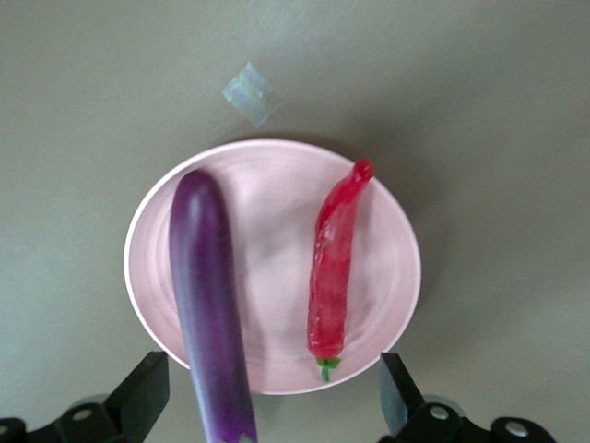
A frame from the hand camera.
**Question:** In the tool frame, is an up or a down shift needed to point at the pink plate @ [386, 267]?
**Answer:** The gripper should go up.

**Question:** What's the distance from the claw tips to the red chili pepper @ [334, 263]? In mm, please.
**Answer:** About 84 mm straight-line.

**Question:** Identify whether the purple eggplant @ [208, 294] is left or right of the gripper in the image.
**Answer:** Left, as far as I can tell.

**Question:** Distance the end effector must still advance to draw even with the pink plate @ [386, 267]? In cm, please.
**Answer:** Roughly 8.5 cm ahead of the tips.

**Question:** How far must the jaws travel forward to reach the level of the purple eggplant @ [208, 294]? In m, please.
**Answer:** I'd say 0.053 m.

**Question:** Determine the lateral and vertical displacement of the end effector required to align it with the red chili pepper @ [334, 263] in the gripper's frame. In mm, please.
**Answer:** Go 34 mm right and 32 mm up.

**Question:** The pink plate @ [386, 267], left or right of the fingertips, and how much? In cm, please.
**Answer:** 7.1 cm right, approximately.

